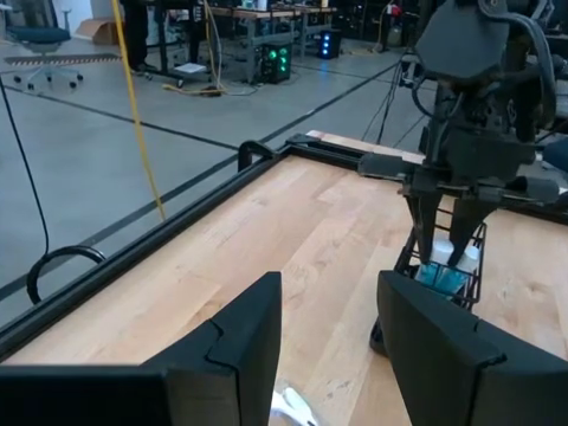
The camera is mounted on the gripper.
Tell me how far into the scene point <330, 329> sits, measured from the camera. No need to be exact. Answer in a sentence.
Point <330, 329> appears at a camera distance of 0.40m.
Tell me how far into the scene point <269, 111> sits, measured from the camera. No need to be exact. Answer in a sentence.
Point <269, 111> appears at a camera distance of 3.74m.
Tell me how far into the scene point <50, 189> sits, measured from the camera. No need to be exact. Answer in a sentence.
Point <50, 189> appears at a camera distance of 2.24m.
